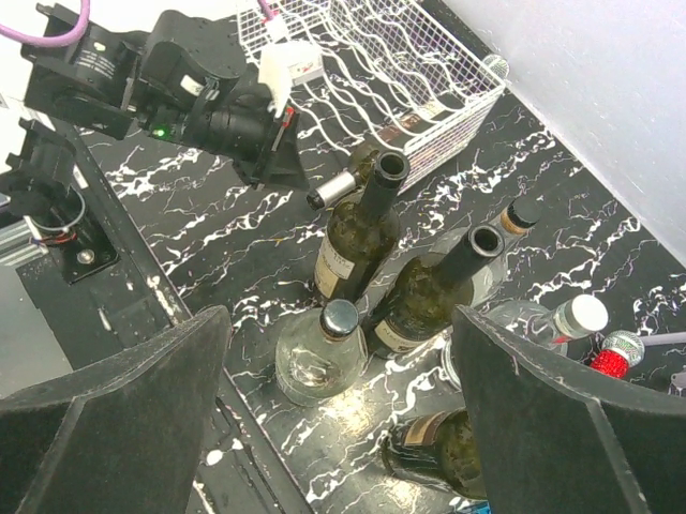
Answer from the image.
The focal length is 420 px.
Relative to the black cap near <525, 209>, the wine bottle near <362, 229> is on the left in the image.
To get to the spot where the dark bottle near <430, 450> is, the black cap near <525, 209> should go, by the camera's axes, 8.7 centimeters to the left, 21.1 centimeters down and 1.0 centimeters back.
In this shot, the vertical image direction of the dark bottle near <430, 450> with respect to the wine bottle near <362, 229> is down.
